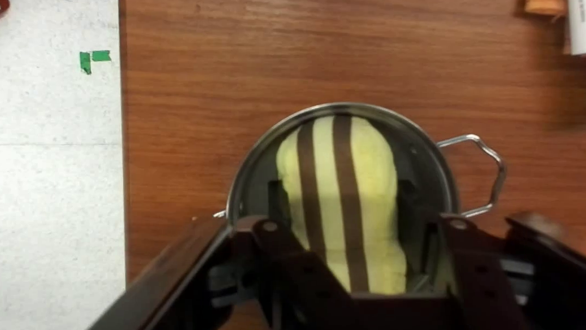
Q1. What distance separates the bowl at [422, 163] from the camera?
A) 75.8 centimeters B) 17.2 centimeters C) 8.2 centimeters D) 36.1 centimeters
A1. B

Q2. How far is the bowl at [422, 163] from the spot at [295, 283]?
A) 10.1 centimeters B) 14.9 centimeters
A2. A

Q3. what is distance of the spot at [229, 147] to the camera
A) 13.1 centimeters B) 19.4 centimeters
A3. B

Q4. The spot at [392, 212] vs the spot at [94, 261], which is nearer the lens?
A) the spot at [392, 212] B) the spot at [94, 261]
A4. A

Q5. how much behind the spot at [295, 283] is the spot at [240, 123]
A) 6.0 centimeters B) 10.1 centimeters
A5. B

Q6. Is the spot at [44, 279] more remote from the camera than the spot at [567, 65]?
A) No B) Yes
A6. B

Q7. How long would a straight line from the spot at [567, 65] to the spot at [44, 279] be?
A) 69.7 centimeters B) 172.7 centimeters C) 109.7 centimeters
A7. C

